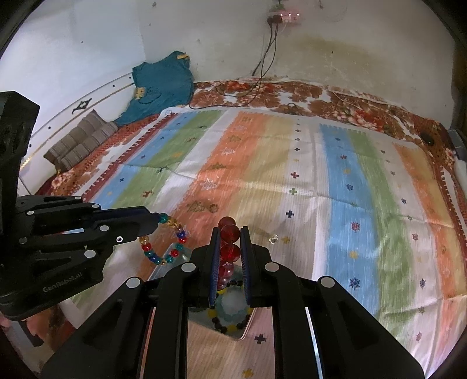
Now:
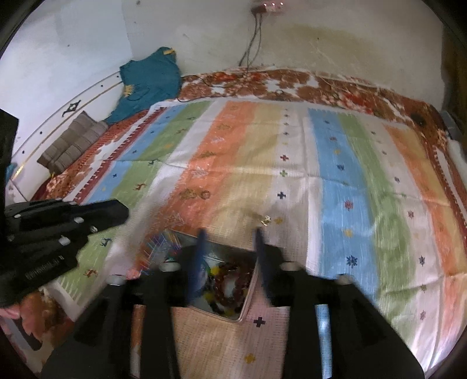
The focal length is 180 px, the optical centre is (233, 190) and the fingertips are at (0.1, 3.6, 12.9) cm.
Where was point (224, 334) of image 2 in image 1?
[225, 349]
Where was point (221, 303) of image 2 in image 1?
[224, 319]
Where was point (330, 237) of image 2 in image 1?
[335, 258]
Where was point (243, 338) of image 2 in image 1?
[243, 354]
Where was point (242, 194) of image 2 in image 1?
[251, 210]
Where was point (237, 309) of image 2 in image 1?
[239, 326]
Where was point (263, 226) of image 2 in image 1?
[270, 245]
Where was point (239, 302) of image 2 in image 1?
[241, 319]
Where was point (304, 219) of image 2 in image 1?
[311, 239]
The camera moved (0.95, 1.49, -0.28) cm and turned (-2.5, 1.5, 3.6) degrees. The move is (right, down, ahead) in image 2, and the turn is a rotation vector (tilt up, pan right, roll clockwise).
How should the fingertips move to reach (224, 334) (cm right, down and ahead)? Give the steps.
In image 1: (225, 349)
Lens distortion: too large to triangulate
Estimated depth ~ 18.5 cm
Right of the camera ~ -1.1 cm
Down from the camera ~ 19.4 cm
From the fingertips = (right, down, depth) - fingertips = (-1.1, 19.4, 18.5) - (0.1, 3.6, 12.9) = (-1.2, 15.8, 5.6) cm
Between the fingers? no
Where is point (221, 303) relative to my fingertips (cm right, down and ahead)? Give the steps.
In image 1: (224, 319)
Lens distortion: too large to triangulate
Estimated depth ~ 21.9 cm
Right of the camera ~ -1.6 cm
Down from the camera ~ 15.9 cm
From the fingertips = (right, down, depth) - fingertips = (-1.6, 15.9, 21.9) - (0.1, 3.6, 12.9) = (-1.7, 12.3, 9.0) cm
Between the fingers? no
